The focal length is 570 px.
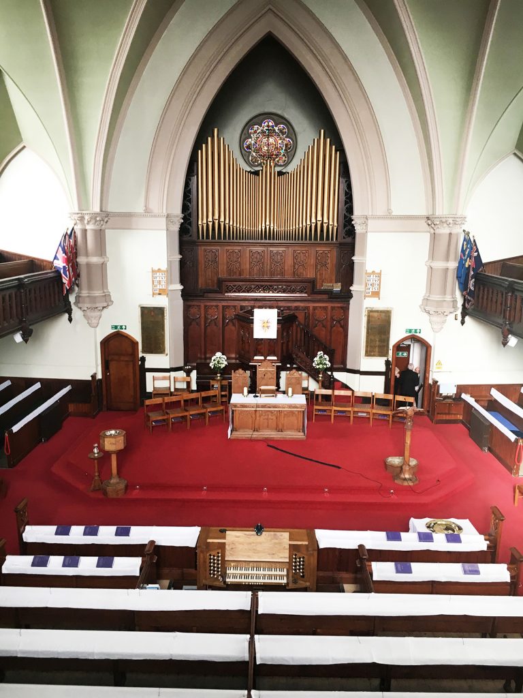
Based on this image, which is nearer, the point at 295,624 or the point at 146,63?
the point at 295,624

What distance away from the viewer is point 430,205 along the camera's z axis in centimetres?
1547

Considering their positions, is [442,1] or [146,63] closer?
[442,1]

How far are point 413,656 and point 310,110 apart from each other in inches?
581

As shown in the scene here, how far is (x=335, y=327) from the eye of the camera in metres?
17.5

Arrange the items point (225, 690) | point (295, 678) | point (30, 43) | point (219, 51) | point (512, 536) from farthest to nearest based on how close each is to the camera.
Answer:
point (219, 51) → point (30, 43) → point (512, 536) → point (295, 678) → point (225, 690)

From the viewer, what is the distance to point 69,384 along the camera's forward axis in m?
16.6

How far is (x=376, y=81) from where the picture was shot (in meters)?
15.0

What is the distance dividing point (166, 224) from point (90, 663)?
38.0ft

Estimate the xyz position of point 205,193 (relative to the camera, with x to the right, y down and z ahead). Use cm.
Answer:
(-162, -450, 1662)

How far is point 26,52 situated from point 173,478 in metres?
9.99

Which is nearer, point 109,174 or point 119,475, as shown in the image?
point 119,475

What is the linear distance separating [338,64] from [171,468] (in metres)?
11.1

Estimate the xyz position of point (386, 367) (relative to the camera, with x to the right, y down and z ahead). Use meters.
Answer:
(3.63, 0.54, 16.69)

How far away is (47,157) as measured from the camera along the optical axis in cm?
1606

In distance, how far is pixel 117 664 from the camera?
7.01m

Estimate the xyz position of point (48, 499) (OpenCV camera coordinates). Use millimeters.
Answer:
(-4367, 3082, 11797)

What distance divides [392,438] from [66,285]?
30.3 ft

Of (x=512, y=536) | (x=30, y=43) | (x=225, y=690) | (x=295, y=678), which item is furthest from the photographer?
(x=30, y=43)

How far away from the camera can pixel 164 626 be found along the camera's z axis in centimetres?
757

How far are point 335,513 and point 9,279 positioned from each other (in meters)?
8.80

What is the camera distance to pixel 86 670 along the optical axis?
7145 millimetres

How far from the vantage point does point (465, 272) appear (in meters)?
15.4
